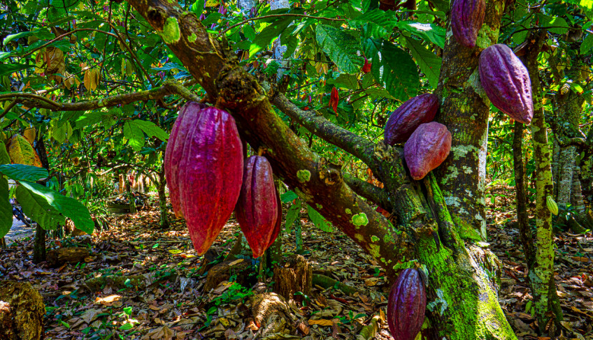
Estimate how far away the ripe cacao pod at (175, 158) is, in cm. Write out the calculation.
Edges: (200, 103), (176, 217)
Actual size ~ 21.3 cm
Size in the image = sqrt((200 - 176)**2 + (217 - 103)**2) = 116 px
Focal length ~ 320 px
Distance = focal length * actual size / size in the image = 320 * 21.3 / 116 = 58.8 cm
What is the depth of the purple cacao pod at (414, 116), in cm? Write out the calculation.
Edges: (384, 140), (438, 98)
Actual size ~ 19.3 cm
Size in the image = sqrt((438 - 384)**2 + (140 - 98)**2) = 68 px
Distance = focal length * actual size / size in the image = 320 * 19.3 / 68 = 90.8 cm
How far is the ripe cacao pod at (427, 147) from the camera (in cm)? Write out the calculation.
Edges: (422, 123), (422, 178)
Actual size ~ 14.0 cm
Size in the image = 178 - 123 = 55 px
Distance = focal length * actual size / size in the image = 320 * 14.0 / 55 = 81.5 cm
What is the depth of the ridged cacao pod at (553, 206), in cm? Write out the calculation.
Edges: (546, 196), (558, 214)
Actual size ~ 11.4 cm
Size in the image = sqrt((558 - 546)**2 + (214 - 196)**2) = 22 px
Distance = focal length * actual size / size in the image = 320 * 11.4 / 22 = 165.8 cm
